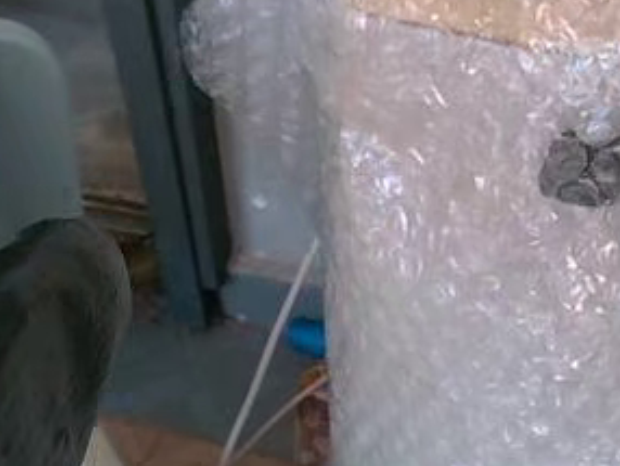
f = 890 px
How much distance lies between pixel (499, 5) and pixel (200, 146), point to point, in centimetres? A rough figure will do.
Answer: 76 centimetres
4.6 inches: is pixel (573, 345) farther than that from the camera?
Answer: yes
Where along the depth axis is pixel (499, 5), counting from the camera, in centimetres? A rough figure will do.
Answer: 19 centimetres
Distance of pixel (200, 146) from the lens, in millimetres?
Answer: 933 millimetres
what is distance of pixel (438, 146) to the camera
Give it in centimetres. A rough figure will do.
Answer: 21 centimetres
